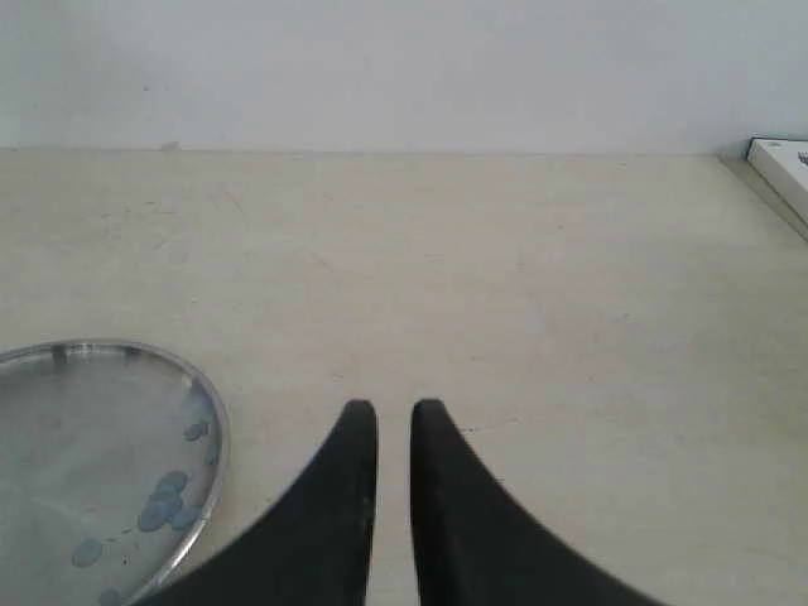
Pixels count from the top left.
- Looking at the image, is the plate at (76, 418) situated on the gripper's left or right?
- left
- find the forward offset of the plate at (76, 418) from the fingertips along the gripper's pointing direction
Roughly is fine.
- about 20 centimetres
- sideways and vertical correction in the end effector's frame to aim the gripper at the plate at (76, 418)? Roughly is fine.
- 18 centimetres left, 12 centimetres down
